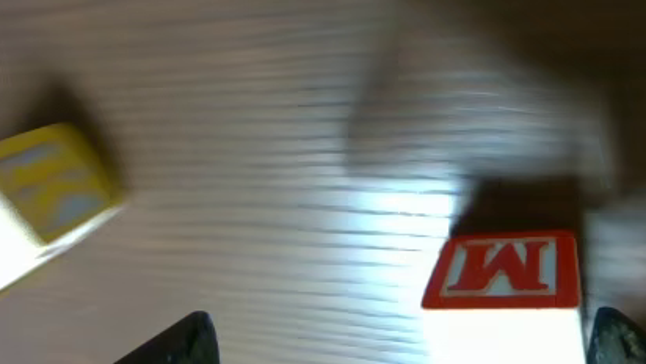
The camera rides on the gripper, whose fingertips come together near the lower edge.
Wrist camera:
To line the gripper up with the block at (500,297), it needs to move 2 cm right.
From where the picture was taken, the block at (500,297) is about 10 cm away.
